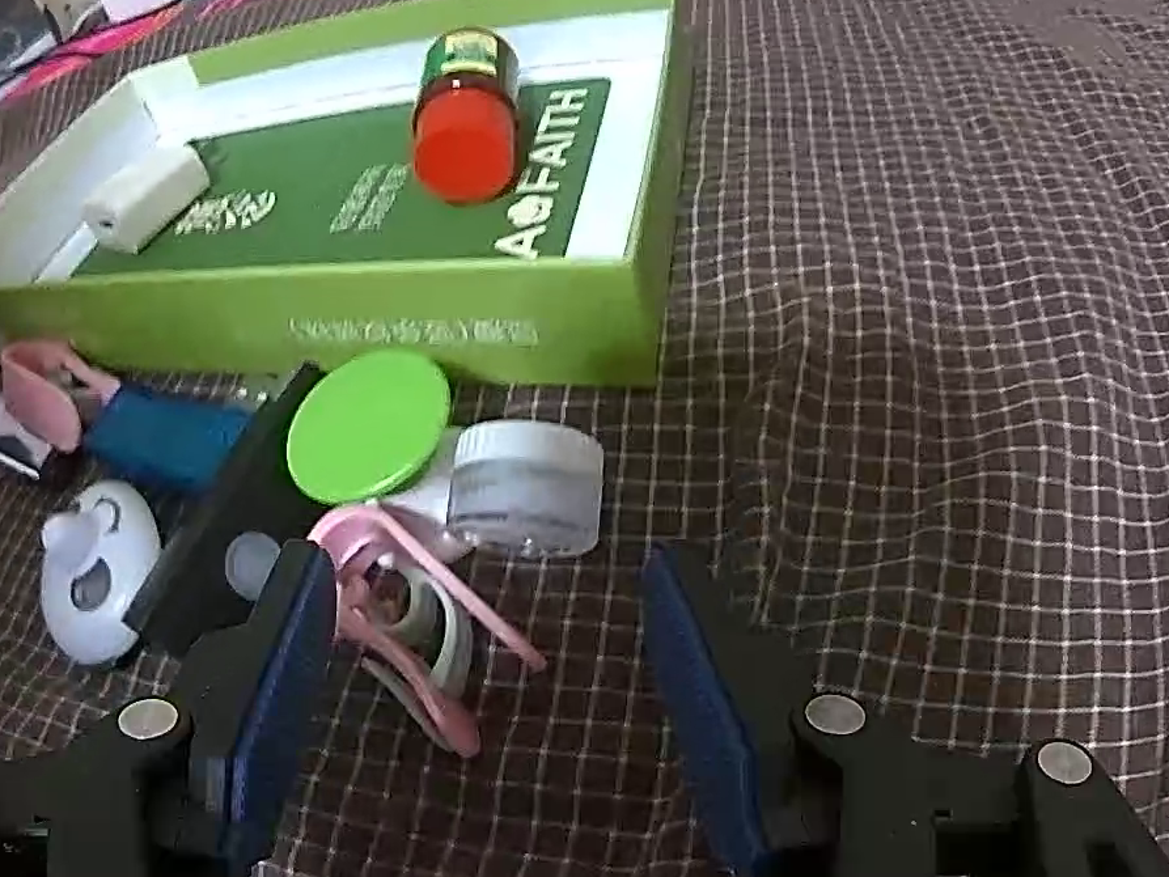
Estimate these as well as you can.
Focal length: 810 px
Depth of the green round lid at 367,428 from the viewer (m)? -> 0.143
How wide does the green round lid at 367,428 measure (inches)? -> 1.3
